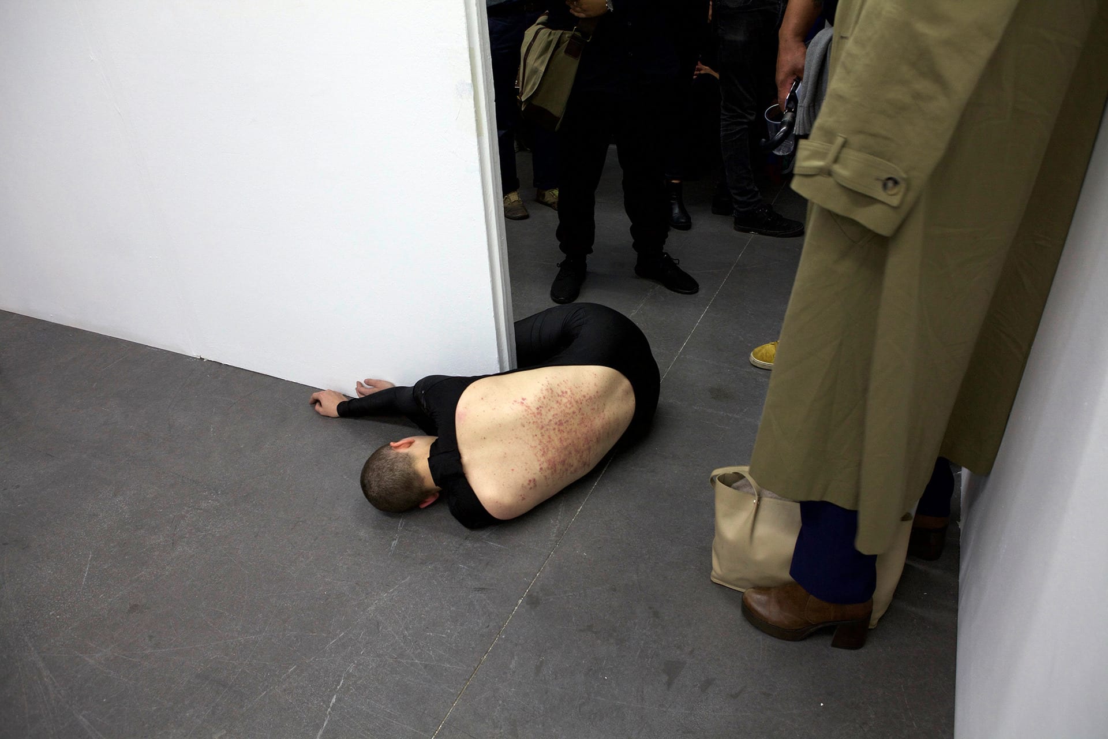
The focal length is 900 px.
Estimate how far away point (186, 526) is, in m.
2.118
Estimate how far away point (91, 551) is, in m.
2.066
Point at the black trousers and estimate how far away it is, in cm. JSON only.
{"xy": [633, 156], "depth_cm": 274.2}
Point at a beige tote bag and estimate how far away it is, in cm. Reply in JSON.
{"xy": [775, 540], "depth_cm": 173.2}
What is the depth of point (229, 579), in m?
1.974
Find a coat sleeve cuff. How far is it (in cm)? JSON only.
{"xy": [853, 184], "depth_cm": 122.4}
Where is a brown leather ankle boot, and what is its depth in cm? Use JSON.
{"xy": [805, 615], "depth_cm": 171.5}
